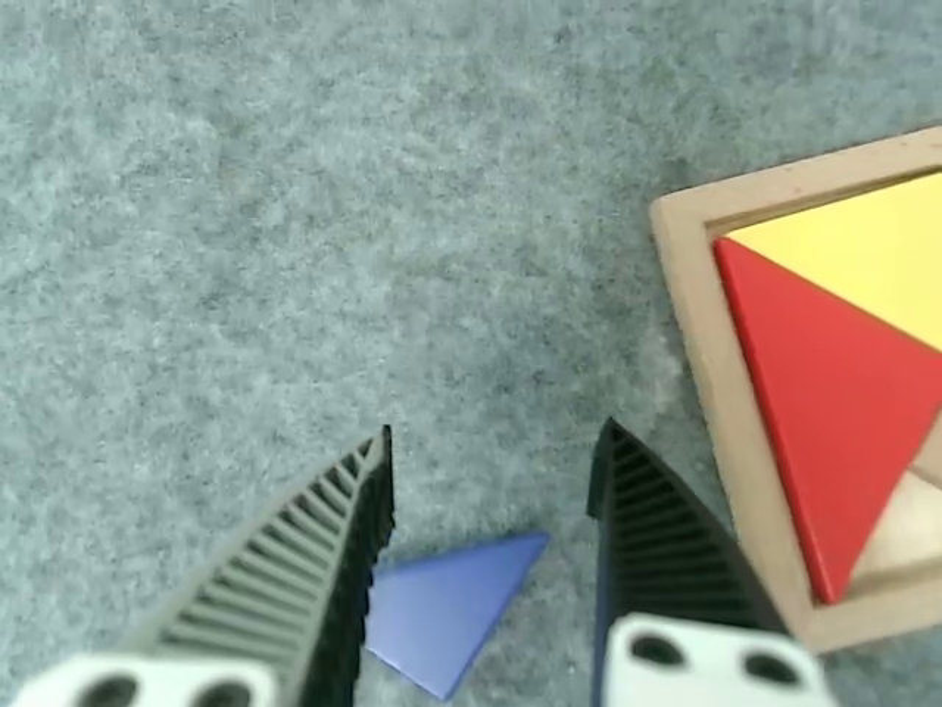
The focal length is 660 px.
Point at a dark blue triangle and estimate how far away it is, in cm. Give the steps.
Location: (442, 604)
Opposite edges: (406, 562), (498, 620)
Size in the image = sqrt((498 - 406)^2 + (620 - 562)^2) = 109 px
True size: about 2.7 cm
Depth = focal length * true size / size in the image = 660 * 2.7 / 109 = 16.3 cm
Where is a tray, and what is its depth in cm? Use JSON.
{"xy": [689, 280], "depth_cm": 17.6}
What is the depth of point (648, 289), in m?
0.18
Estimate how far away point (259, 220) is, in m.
0.19
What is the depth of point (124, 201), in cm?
19.2
